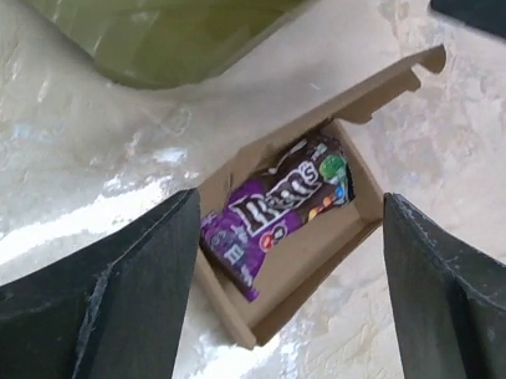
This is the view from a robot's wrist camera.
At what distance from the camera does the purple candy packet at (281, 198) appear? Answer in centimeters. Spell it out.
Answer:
thirty centimetres
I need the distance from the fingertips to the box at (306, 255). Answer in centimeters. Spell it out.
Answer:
eighteen centimetres
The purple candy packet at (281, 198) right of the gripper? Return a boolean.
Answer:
false
